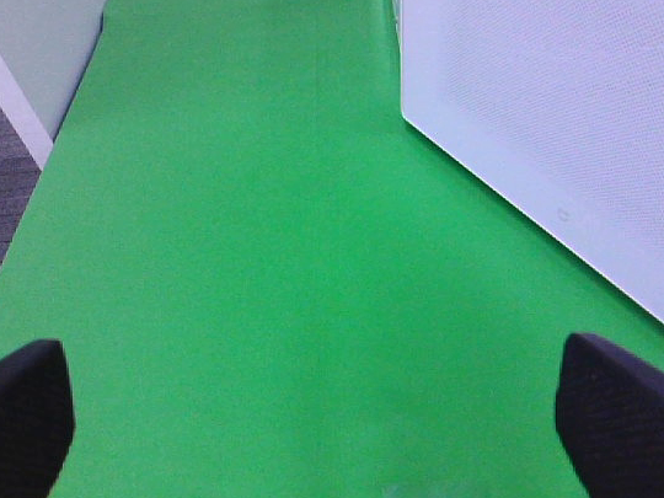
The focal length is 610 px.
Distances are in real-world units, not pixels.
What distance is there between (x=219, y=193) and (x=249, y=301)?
0.12 meters

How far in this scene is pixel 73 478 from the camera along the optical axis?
0.39m

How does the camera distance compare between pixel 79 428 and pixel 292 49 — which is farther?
pixel 292 49

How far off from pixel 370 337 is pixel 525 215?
16.3 centimetres

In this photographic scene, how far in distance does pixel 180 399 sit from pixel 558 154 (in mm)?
299

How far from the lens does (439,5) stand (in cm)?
42.1

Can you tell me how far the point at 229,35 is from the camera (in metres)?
0.69

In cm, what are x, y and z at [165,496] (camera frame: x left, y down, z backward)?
(10.1, 14.9, -37.3)

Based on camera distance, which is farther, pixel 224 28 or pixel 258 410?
pixel 224 28

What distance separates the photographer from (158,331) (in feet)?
1.47

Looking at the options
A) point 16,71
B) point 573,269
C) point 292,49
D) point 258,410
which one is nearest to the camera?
point 258,410

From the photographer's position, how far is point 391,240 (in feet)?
1.57

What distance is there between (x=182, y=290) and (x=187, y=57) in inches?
12.67

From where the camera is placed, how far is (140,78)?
652 millimetres

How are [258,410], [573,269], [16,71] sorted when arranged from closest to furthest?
1. [258,410]
2. [573,269]
3. [16,71]

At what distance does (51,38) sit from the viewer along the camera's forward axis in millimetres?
611

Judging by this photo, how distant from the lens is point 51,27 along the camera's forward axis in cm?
61.5

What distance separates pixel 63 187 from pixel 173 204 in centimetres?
11.4

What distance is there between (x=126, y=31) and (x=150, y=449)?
0.52 m

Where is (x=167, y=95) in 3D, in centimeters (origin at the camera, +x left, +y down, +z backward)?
(17.2, -16.1, -62.8)

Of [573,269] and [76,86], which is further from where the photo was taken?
[76,86]

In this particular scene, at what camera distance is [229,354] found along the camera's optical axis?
42.9 centimetres

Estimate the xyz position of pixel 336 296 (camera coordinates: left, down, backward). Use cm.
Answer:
(-0.3, 3.5, -45.1)
